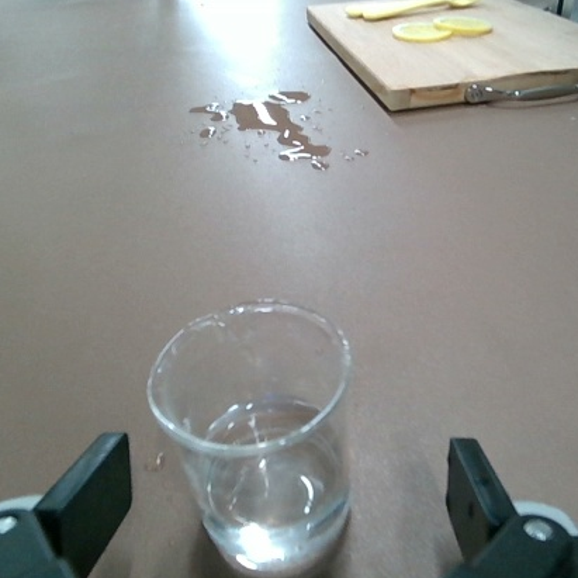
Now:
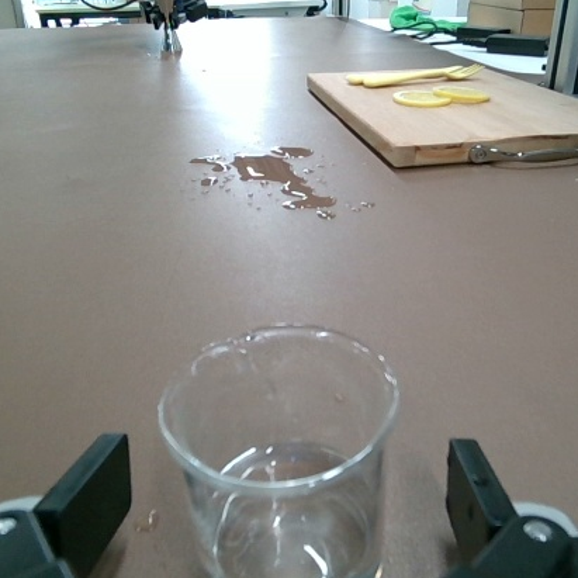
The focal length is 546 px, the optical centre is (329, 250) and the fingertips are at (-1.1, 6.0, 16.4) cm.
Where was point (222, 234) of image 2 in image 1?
[220, 189]
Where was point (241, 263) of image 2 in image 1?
[237, 219]
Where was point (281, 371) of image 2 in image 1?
[257, 339]
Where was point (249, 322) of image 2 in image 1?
[245, 278]
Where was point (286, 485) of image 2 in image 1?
[263, 446]
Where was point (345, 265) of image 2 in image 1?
[336, 218]
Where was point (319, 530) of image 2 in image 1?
[300, 468]
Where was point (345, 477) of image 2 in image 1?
[318, 423]
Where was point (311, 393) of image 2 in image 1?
[284, 355]
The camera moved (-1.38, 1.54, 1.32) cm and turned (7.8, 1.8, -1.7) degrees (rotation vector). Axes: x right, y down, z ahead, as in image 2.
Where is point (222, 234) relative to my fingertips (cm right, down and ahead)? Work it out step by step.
Same point in image 1: (220, 189)
Lens distortion: small
Corrected for the turn = (220, 189) rotated by (-7.8, -1.8, 1.7) degrees = (204, 260)
Shift in y = 260 - 234 = 26 px
Pixels from centre = 260 - 250 = 10 px
Depth = (focal length * move down - pixels from centre * move ahead) / shift = (546 * 1.54 - 10 * 1.32) / 26 = (840.84 - 13.2) / 26 = 827.64 / 26 = 31.8 cm
Right of the camera = (x - centre x) * depth / focal length = (222 - 329) * 31.8 / 546 = -6.2 cm
Down from the camera = (y - centre y) * depth / focal length = (234 - 250) * 31.8 / 546 = -0.9 cm
From the fingertips = (right, down, depth) - fingertips = (-6.2, -0.9, 31.8) - (-1.1, 6.0, 16.4) = (-5.1, -6.9, 15.4) cm
Would the fingertips close on that exact spot? no
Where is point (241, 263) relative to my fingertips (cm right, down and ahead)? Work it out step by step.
Same point in image 1: (237, 219)
Lens distortion: small
Corrected for the turn = (237, 219) rotated by (-7.8, -1.8, 1.7) degrees = (219, 290)
Shift in y = 290 - 263 = 27 px
Pixels from centre = 290 - 250 = 40 px
Depth = (focal length * move down - pixels from centre * move ahead) / shift = (546 * 1.54 - 40 * 1.32) / 27 = (840.84 - 52.8) / 27 = 788.04 / 27 = 29.2 cm
Right of the camera = (x - centre x) * depth / focal length = (241 - 329) * 29.2 / 546 = -4.7 cm
Down from the camera = (y - centre y) * depth / focal length = (263 - 250) * 29.2 / 546 = 0.7 cm
From the fingertips = (right, down, depth) - fingertips = (-4.7, 0.7, 29.2) - (-1.1, 6.0, 16.4) = (-3.6, -5.3, 12.8) cm
Would the fingertips close on that exact spot? no
